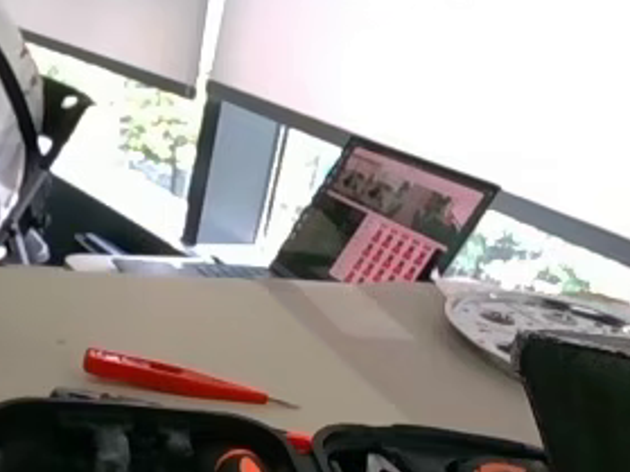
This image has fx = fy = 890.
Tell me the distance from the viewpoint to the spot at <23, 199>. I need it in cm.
150.7 cm
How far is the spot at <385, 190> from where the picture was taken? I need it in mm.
1176 mm
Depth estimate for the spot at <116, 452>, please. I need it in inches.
14.5 in
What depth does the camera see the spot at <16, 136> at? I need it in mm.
1470 mm
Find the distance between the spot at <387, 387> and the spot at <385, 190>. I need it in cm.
61.8 cm
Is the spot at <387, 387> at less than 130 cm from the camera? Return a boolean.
true
